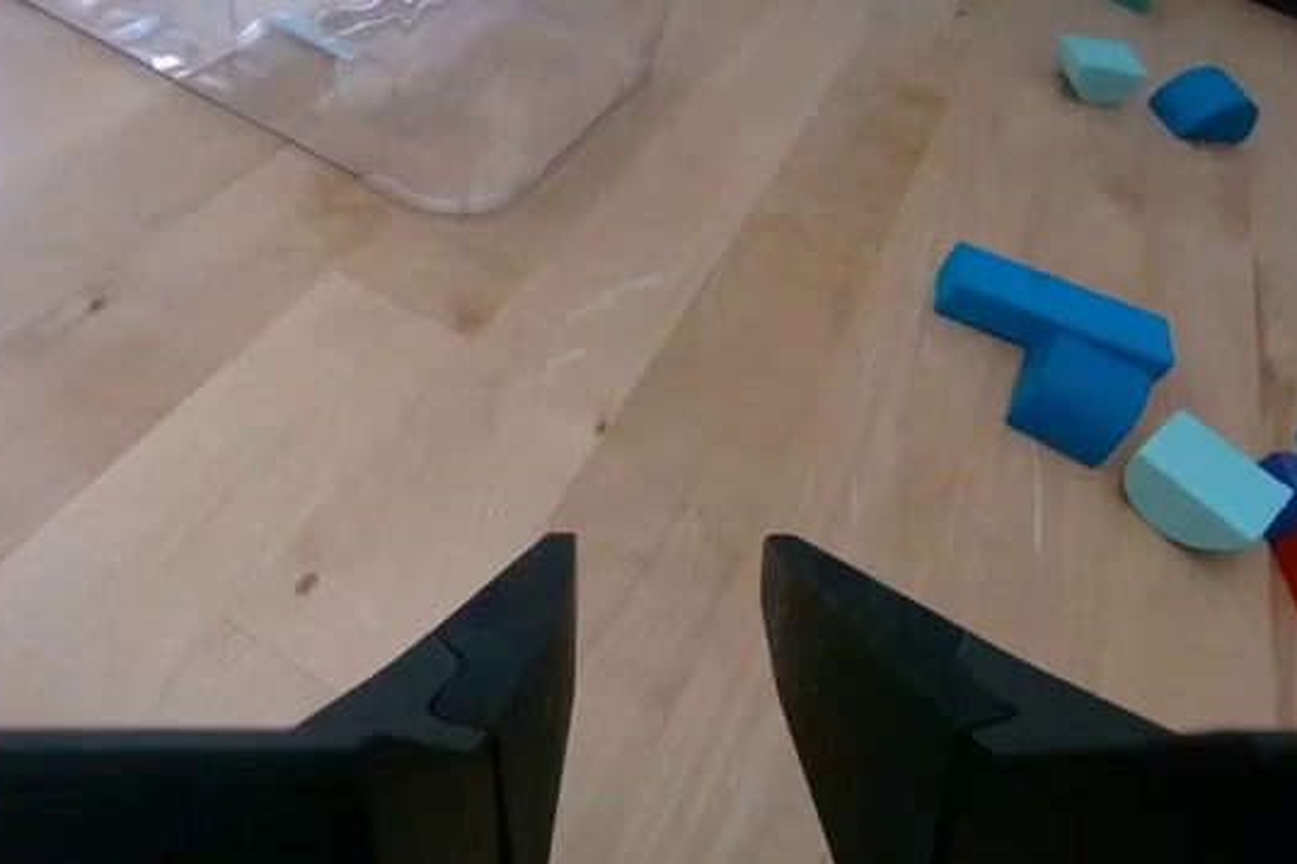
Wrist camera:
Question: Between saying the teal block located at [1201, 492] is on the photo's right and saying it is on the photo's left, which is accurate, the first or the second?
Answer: the first

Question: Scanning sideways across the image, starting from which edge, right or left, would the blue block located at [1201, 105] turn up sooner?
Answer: right

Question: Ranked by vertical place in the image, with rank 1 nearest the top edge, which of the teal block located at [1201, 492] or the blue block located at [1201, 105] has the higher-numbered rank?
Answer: the teal block

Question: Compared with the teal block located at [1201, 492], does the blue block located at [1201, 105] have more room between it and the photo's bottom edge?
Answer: yes

